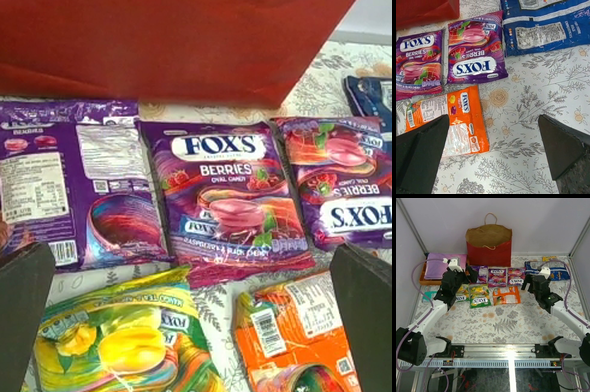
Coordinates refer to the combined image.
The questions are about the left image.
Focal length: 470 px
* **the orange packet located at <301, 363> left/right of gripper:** Right.
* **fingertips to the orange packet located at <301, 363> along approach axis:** 5.5 centimetres.
